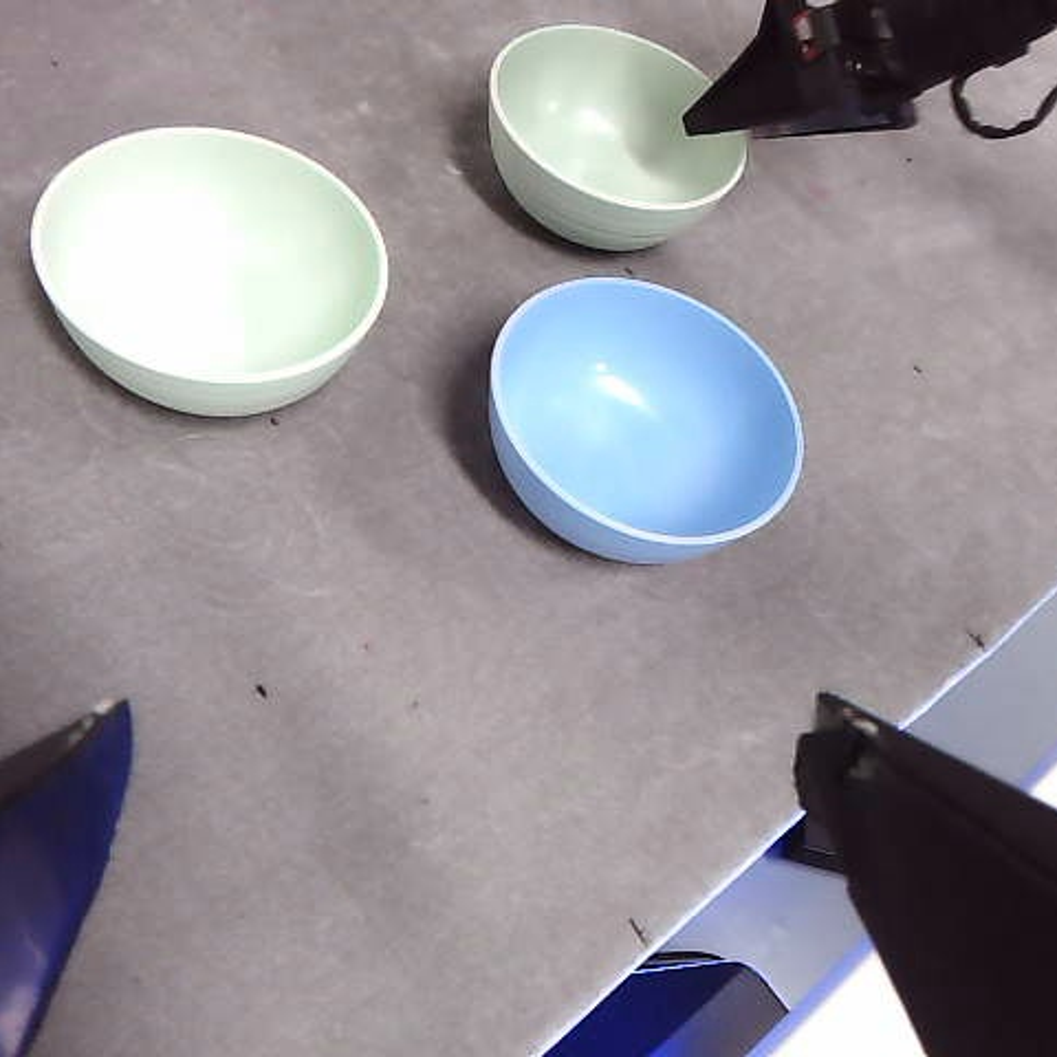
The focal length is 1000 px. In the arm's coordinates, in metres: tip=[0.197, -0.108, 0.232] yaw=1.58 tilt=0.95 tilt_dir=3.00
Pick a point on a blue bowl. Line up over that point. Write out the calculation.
Blue bowl: pixel (644, 423)
Going straight down, the gripper lands at: (328, 999)
Error right in the picture: about 0.127 m
Error up in the picture: about 0.246 m
Picture right, in the arm's axes = (cos(yaw), sin(yaw)) = (cos(1.58), sin(1.58)) = (-0.009, 1.000)
Picture up, in the arm's axes = (-sin(yaw), cos(yaw)) = (-1.000, -0.009)
Move = error right * picture right + error up * picture up = 0.127 * (-0.009, 1.000) + 0.246 * (-1.000, -0.009) = (-0.247, 0.125) m
Target = tip + move = (0.197, -0.108) + (-0.247, 0.125) = (-0.050, 0.017) m
Distance to move = sqrt((-0.247)^2 + 0.125^2) = 0.277 m
Lined up before moving (within 0.02 m)? 0.277 >= 0.02, so no
